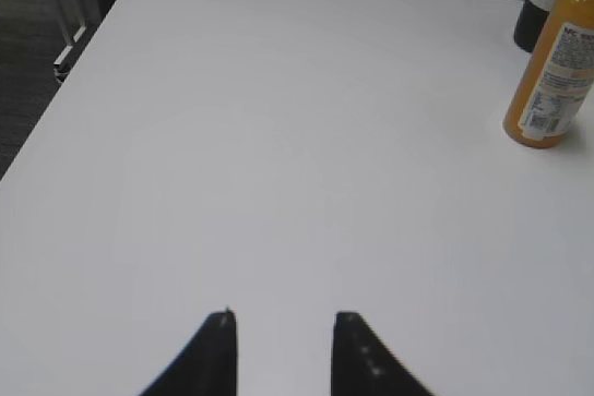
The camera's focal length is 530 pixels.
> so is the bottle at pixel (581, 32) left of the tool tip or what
no
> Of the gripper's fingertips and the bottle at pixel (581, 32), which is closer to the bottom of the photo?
the gripper's fingertips
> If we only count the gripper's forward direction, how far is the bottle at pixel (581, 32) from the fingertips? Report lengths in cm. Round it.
32 cm
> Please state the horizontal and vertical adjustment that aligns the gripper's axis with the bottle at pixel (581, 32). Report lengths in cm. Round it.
22 cm right, 6 cm up
